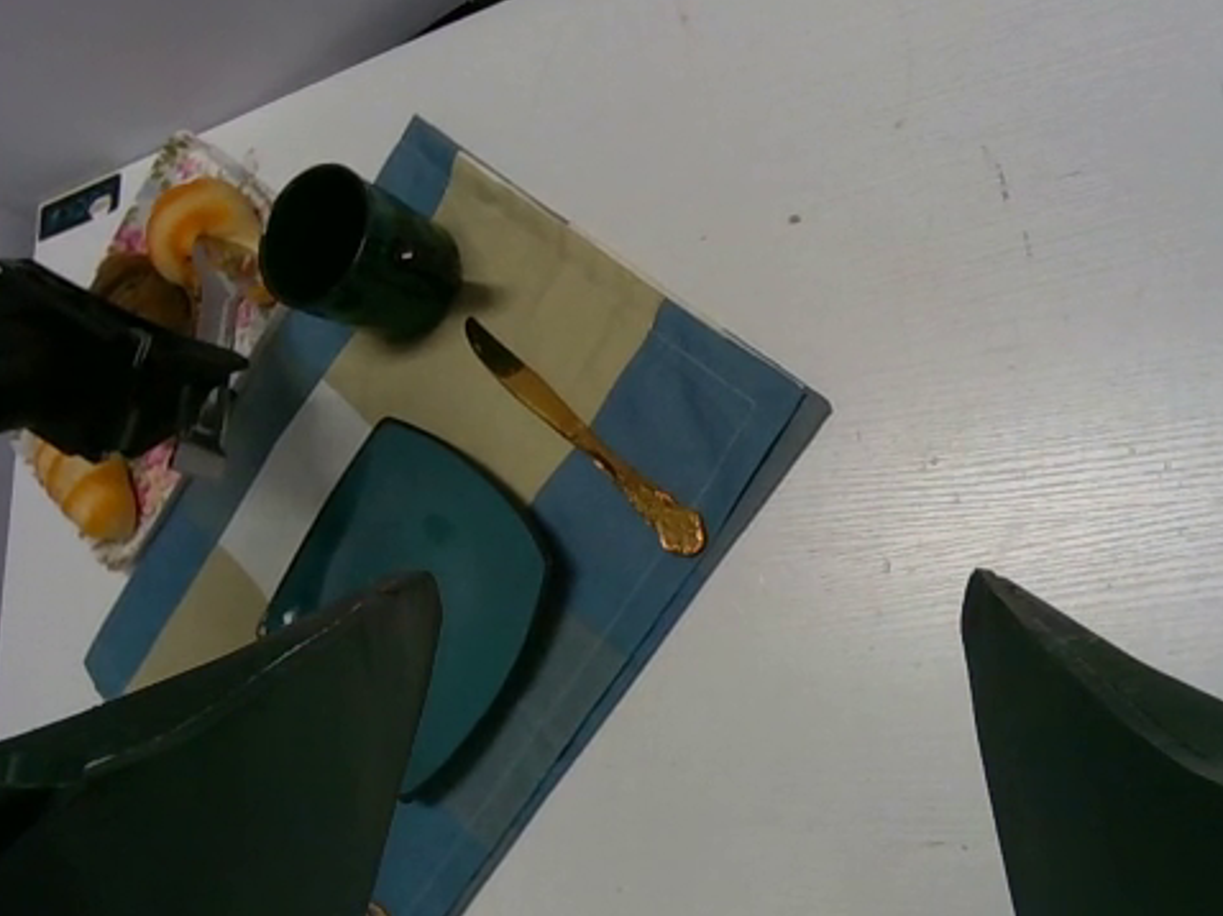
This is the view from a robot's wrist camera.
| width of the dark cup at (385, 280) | 0.079 m |
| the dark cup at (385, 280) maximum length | 0.116 m |
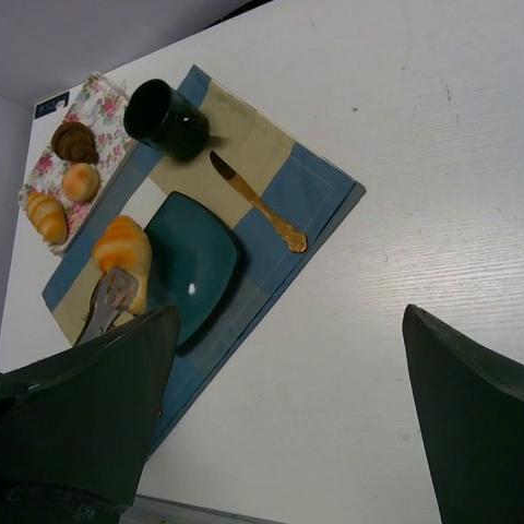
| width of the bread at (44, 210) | 0.058 m |
